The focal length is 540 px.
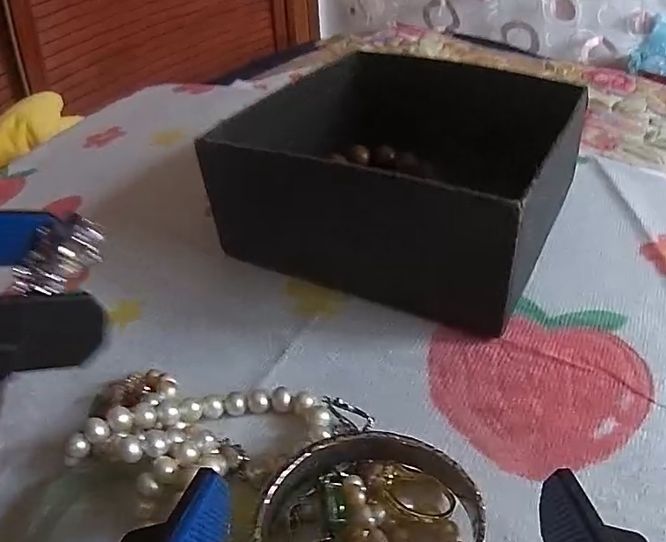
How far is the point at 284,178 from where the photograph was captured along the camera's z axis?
0.189m

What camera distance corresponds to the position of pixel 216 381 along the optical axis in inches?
7.13

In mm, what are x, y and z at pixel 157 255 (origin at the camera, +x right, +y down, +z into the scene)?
(-82, -9, 245)

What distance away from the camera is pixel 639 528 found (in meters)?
0.121

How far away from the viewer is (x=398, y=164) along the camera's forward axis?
0.877 ft

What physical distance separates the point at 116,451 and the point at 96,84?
3.144 feet

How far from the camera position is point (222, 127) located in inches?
8.38

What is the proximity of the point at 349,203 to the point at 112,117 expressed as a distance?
1.050 feet

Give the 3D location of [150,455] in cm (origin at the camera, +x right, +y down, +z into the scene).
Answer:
(-5.2, 5.0, 14.0)

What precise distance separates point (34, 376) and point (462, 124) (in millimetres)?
229

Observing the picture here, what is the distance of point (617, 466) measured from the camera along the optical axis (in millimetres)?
138

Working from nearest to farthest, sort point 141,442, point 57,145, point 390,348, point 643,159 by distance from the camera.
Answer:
point 141,442 < point 390,348 < point 57,145 < point 643,159

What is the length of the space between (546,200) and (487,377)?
0.224 feet

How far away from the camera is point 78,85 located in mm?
881

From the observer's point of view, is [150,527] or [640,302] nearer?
[150,527]

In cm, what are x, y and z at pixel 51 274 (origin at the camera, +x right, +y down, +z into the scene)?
(-7.2, -0.1, 12.6)

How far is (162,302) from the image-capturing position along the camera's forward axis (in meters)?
0.217

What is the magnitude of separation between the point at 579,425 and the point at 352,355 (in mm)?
79

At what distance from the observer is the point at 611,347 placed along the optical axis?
0.174 m

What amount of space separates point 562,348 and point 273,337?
103mm

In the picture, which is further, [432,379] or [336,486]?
[432,379]

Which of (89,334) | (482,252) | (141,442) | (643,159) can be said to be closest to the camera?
(89,334)

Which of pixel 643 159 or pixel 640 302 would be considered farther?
pixel 643 159
